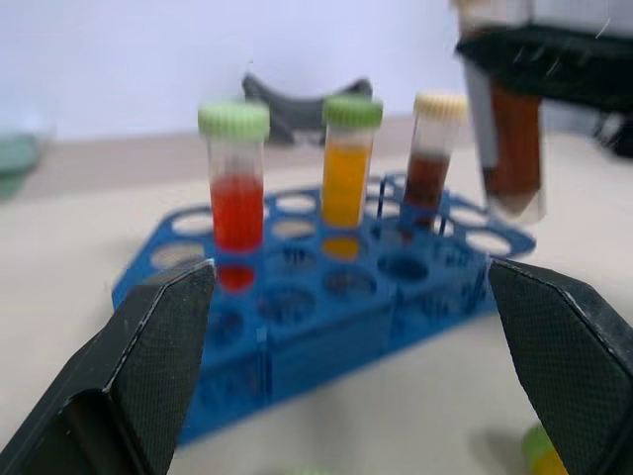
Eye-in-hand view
1. Please compare the point at (303, 369) and the cream cap at (441, 106) and say which is nearer to the camera.
Looks like the point at (303, 369).
2. Estimate the real-world distance between the green cap at (353, 112) and the cream cap at (441, 106). (Unit: centimeters) A rough figure will do.
Somewhere around 7 centimetres.
3. Estimate how far from the lens the green cap at (353, 112) is. (Unit: centimeters) A rough figure will do.
That's 20 centimetres.
4. please estimate depth for the point at (392, 285)
(Unit: centimeters) A rough figure will do.
Somewhere near 20 centimetres.
5. distance camera the point at (443, 207)
(Unit: centimeters) A rough figure will do.
The depth is 27 centimetres.
6. Which is the more distant of the point at (527, 285) and the point at (426, 318)?
The point at (426, 318).
7. Which is the more faraway one, the point at (336, 182) or the point at (538, 138)?
I'd go with the point at (336, 182).
